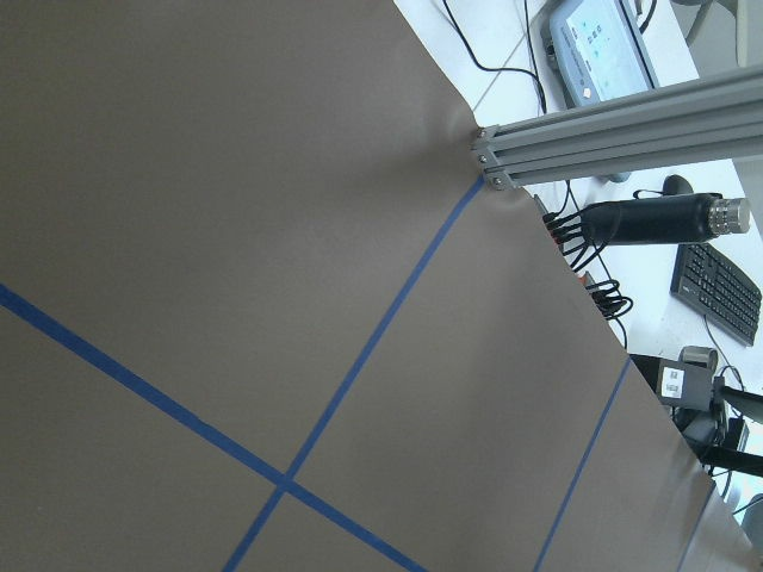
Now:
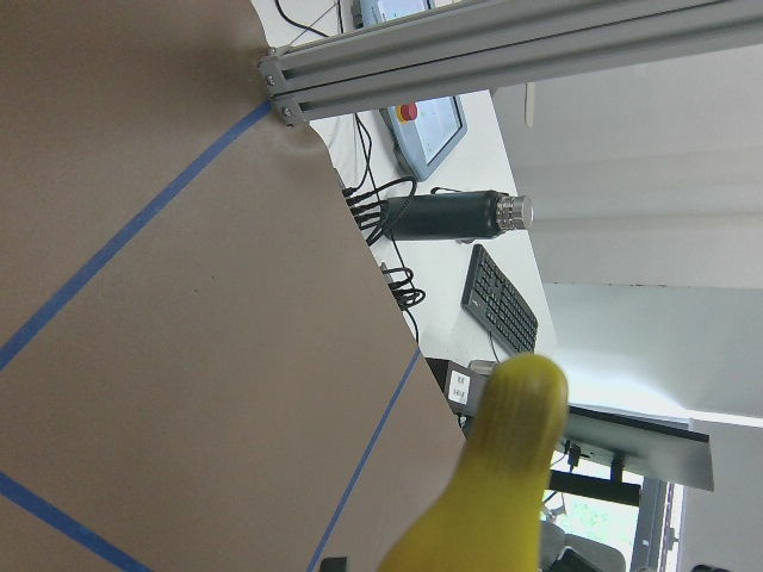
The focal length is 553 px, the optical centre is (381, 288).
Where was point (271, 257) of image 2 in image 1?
[492, 307]
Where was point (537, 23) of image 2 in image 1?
[751, 110]
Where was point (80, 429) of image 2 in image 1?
[370, 468]
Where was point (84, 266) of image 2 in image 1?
[362, 349]
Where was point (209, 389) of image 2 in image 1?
[452, 425]
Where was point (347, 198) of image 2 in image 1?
[550, 223]
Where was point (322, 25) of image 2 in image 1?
[514, 61]
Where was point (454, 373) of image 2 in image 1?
[667, 369]
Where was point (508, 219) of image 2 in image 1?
[722, 224]
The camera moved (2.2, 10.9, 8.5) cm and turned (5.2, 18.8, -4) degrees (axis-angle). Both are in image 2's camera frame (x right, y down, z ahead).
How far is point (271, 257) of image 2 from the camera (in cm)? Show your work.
In image 1: (492, 307)
Lens distortion: small
Without the rotation = (492, 307) rotated by (-5.2, -18.8, 4) degrees = (305, 359)
Disparity in y = 359 - 257 = 102 px
Pixels from centre = 359 - 288 = 71 px
Depth = (focal length * move down - pixels from centre * move ahead) / disparity = (553 * 10.9 - 71 * 8.5) / 102 = (6027.7 - 603.5) / 102 = 5424.2 / 102 = 53.2 cm
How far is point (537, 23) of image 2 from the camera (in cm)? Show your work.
In image 1: (751, 110)
Lens distortion: small
Without the rotation = (751, 110) rotated by (-5.2, -18.8, 4) degrees = (532, 201)
Disparity in y = 201 - 23 = 178 px
Pixels from centre = 201 - 288 = -87 px
Depth = (focal length * move down - pixels from centre * move ahead) / disparity = (553 * 10.9 - (-87) * 8.5) / 178 = (6027.7 - (-739.5)) / 178 = 6767.2 / 178 = 38.0 cm
